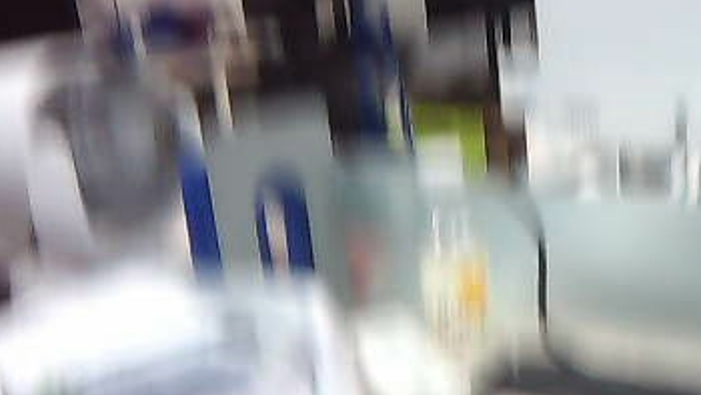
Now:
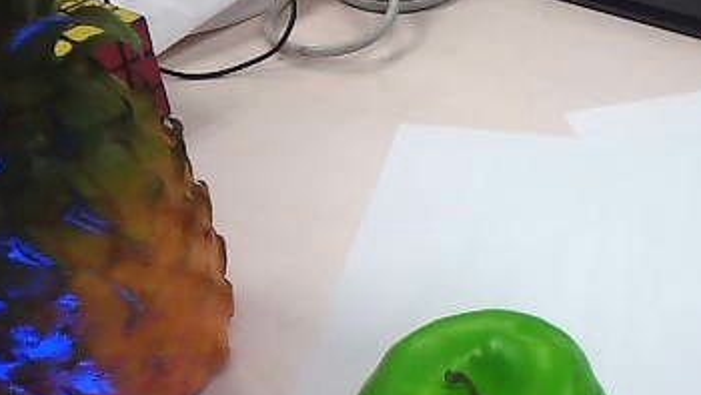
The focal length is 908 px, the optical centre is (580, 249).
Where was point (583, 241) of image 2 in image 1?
out of view
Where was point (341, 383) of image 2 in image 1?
out of view
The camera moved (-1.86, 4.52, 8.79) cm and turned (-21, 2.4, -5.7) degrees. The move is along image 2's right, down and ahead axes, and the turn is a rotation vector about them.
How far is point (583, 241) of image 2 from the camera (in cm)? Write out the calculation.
In image 1: out of view, so can't triangulate
Depth by eye ≈ 43.0 cm
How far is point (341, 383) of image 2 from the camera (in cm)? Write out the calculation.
In image 1: out of view, so can't triangulate
Depth by eye ≈ 35.5 cm
